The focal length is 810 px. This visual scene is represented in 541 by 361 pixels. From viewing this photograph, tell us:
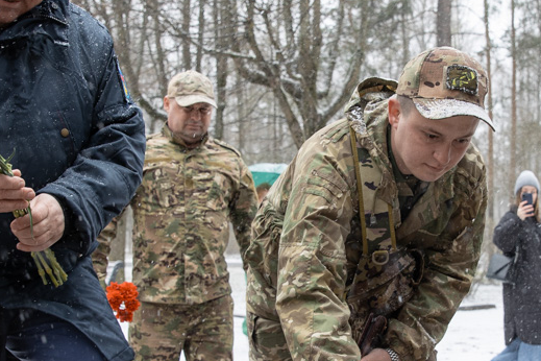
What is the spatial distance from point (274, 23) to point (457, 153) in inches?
374

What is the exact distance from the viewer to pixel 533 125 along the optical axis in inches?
984

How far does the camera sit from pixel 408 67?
2318mm

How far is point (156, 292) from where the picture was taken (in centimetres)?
399

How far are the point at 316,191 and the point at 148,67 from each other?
42.1 feet

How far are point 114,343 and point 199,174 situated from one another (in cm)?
215

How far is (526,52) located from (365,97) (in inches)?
912

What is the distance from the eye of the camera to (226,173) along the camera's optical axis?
14.2 feet

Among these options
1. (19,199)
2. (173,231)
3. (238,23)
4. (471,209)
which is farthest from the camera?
(238,23)

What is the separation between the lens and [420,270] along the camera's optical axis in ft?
9.04

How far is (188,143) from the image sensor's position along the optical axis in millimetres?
4325

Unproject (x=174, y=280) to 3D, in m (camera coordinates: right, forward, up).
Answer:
(-0.47, 3.99, -0.49)

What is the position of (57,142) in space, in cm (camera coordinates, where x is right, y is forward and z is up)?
(-58, 225, 10)

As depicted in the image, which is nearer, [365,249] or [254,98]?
[365,249]

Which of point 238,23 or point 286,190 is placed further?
point 238,23

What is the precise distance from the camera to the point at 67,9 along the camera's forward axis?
2.34 meters

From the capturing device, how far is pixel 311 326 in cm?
206

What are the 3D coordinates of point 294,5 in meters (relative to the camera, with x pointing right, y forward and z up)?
(0.33, 11.48, 2.39)

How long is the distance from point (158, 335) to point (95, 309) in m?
1.83

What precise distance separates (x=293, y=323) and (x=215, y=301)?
2.01 metres

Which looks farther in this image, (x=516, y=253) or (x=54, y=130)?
(x=516, y=253)

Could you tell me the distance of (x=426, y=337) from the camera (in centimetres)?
259

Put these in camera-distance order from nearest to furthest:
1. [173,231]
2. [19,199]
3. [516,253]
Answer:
[19,199] < [173,231] < [516,253]
